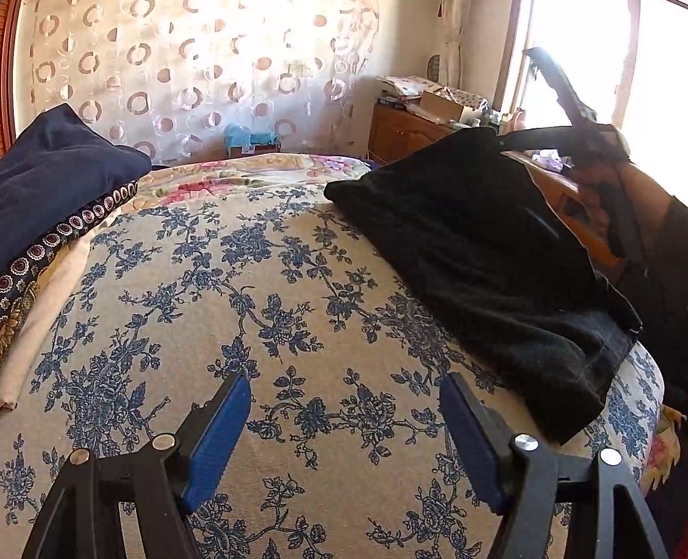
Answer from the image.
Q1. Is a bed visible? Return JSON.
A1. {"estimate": true}

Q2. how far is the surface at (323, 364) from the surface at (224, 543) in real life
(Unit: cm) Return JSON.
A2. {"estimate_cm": 11.8}

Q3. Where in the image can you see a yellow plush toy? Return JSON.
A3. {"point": null}

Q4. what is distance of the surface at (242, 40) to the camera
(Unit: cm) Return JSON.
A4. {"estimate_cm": 140.7}

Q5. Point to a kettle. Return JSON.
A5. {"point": null}

